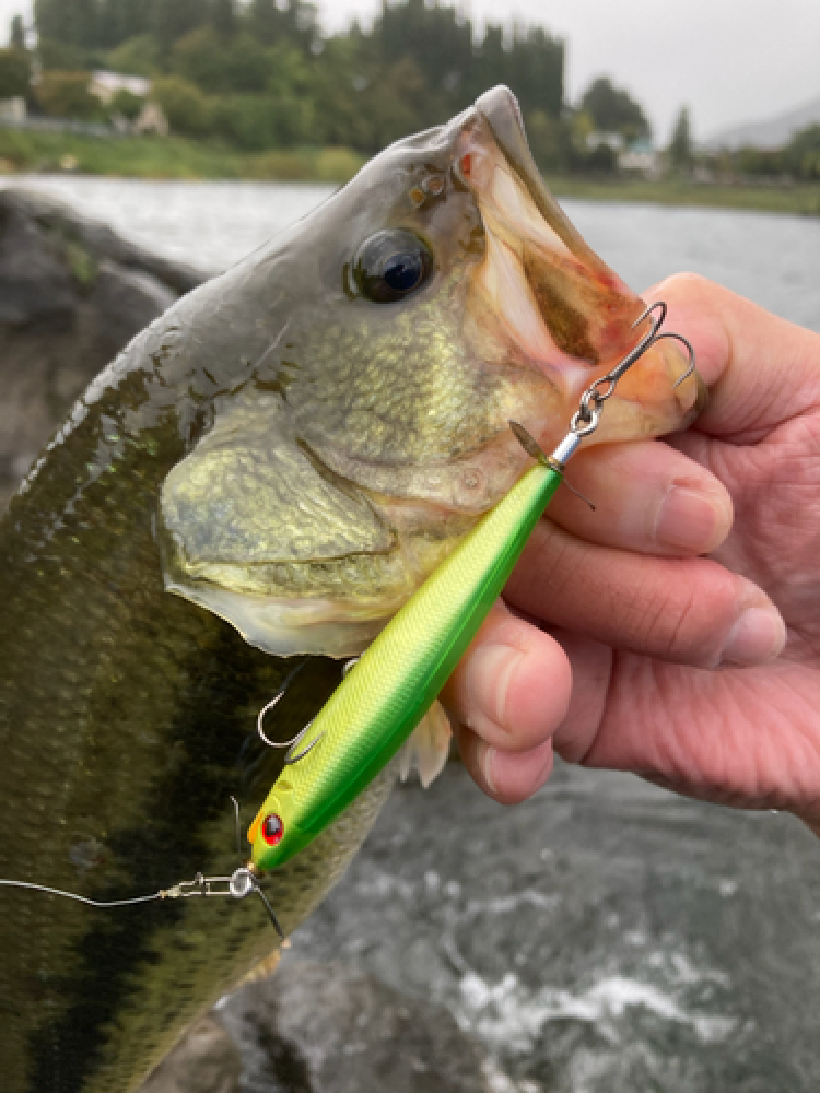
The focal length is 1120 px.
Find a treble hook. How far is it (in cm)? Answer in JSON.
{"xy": [615, 374], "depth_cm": 18.1}
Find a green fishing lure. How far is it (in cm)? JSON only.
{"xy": [418, 650], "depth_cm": 17.6}
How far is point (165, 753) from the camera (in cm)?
21.4
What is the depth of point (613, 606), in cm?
21.7
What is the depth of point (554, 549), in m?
0.219
